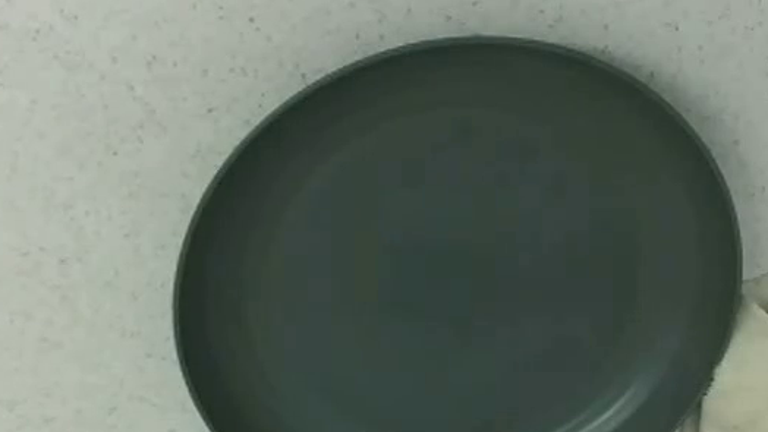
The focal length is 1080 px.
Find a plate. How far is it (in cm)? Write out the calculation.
Location: (472, 265)
Opposite edges: (190, 222), (724, 347)
Size in the image = sqrt((724 - 190)^2 + (347 - 222)^2) = 548 px
Real size ≈ 24.8 cm
Distance from the camera = focal length * real size / size in the image = 1080 * 24.8 / 548 = 48.9 cm
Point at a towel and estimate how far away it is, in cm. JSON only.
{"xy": [749, 426], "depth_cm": 51.4}
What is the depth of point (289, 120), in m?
0.429
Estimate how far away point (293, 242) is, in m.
0.473
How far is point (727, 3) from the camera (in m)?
0.453
